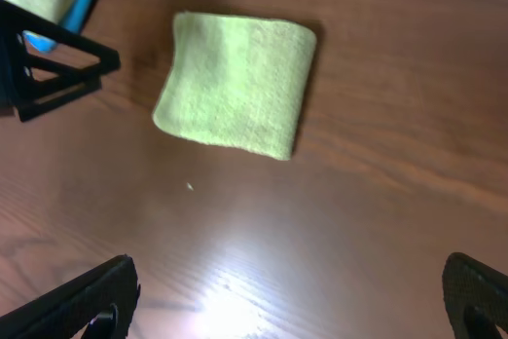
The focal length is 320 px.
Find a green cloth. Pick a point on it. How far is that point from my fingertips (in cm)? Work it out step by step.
Where the fingertips would meet: at (284, 278), depth ≈ 9.5 cm
Green cloth: at (228, 105), depth ≈ 32.8 cm
Ahead = object depth − fingertip depth = 32.8 − 9.5 = 23.3 cm
Right of the fingertips ≈ -5.9 cm
Down from the fingertips ≈ -9.4 cm
Total distance = √(ahead² + right² + down²) = √(23.3² + (-5.9)² + (-9.4)²) = 25.8 cm
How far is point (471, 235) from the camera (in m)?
0.28
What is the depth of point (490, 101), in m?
0.29
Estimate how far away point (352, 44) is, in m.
0.33
